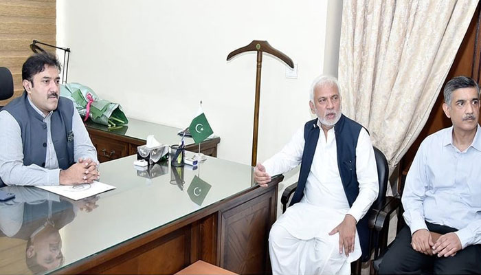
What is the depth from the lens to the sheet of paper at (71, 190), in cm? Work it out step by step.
Edge pixels: (37, 187), (115, 188)
True size across the view ~ 36.5 cm
Apparent size = sqrt((115 - 37)**2 + (188 - 187)**2) = 78 px
Focal length ~ 500 px
Depth = focal length * true size / apparent size = 500 * 36.5 / 78 = 234.0 cm
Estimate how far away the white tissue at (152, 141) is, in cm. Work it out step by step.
Edge pixels: (145, 144), (161, 144)
True size across the view ~ 8.8 cm
Apparent size = 161 - 145 = 16 px
Depth = focal length * true size / apparent size = 500 * 8.8 / 16 = 275.0 cm
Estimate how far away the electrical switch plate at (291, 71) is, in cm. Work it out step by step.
Edge pixels: (295, 64), (295, 78)
True size across the view ~ 9.6 cm
Apparent size = 78 - 64 = 14 px
Depth = focal length * true size / apparent size = 500 * 9.6 / 14 = 342.9 cm
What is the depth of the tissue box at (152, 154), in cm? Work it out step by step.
Edge pixels: (136, 154), (168, 154)
True size across the view ~ 17.8 cm
Apparent size = 168 - 136 = 32 px
Depth = focal length * true size / apparent size = 500 * 17.8 / 32 = 278.1 cm
